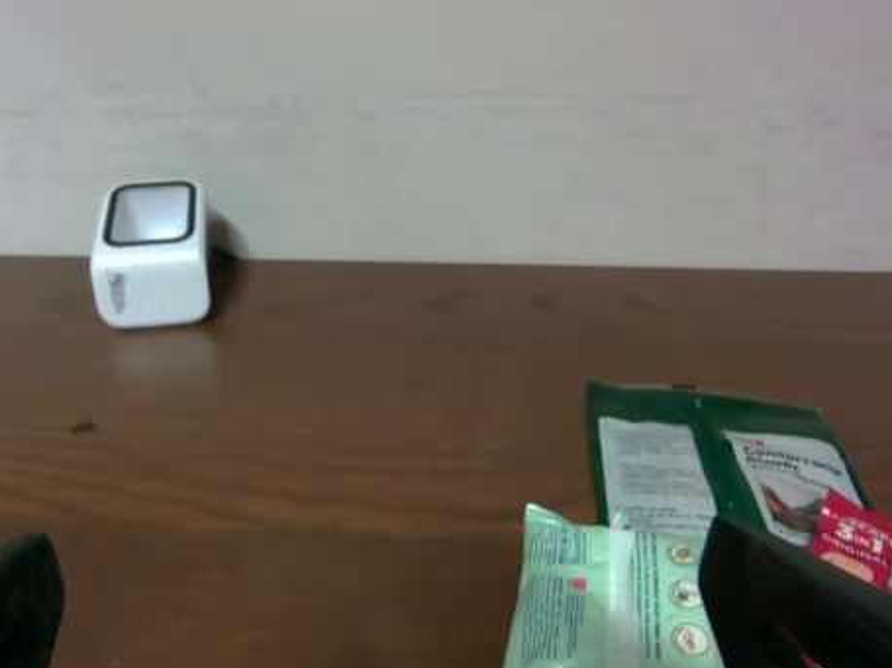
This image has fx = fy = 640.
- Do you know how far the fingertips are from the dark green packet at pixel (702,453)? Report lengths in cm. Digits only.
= 31.4
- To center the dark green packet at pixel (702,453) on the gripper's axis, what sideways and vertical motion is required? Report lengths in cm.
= 18.2 right, then 12.5 down
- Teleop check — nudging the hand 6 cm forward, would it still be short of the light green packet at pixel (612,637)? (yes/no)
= yes
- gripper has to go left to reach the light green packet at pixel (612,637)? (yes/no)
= no
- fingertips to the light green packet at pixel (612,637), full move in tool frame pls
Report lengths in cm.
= 9.2 right, then 12.8 down, then 10.2 forward
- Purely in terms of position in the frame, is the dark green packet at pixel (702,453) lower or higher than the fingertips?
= higher
